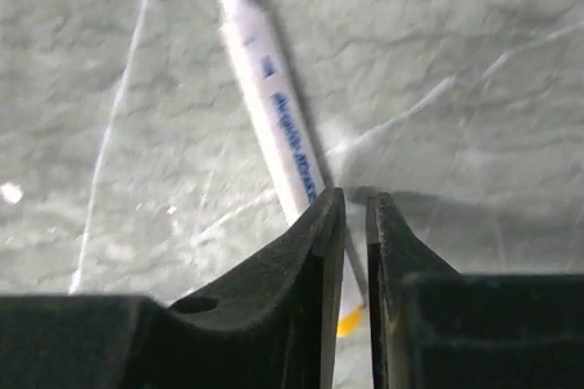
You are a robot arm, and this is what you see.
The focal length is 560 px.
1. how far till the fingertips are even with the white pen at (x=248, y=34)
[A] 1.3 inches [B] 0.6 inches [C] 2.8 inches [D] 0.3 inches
[A]
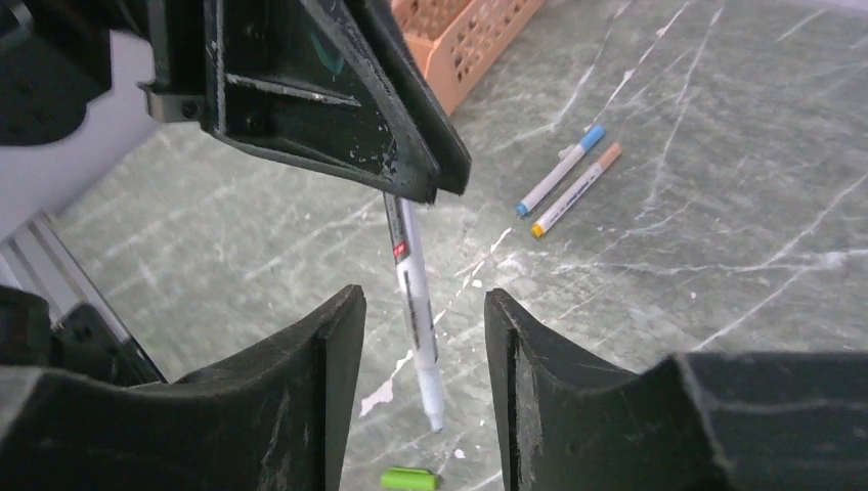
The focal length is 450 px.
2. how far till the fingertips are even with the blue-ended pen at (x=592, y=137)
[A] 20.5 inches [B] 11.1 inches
[B]
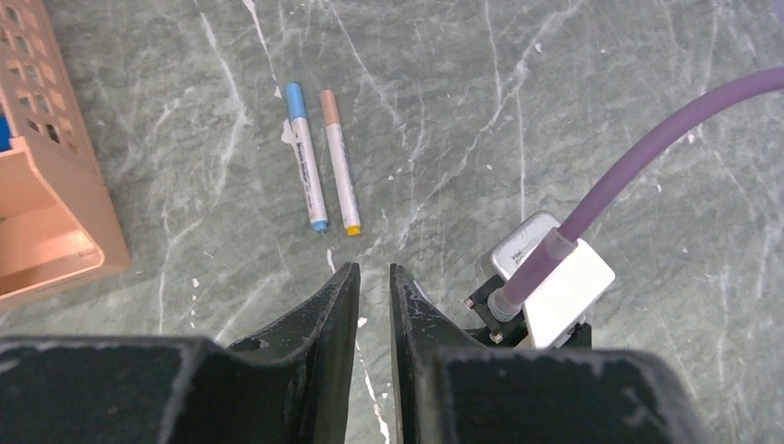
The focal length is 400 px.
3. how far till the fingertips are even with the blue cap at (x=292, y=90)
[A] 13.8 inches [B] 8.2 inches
[B]
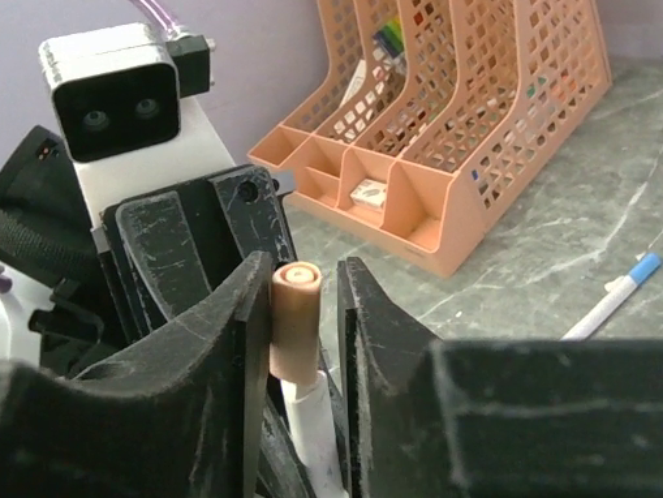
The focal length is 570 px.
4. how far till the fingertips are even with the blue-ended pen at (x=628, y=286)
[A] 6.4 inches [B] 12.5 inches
[A]
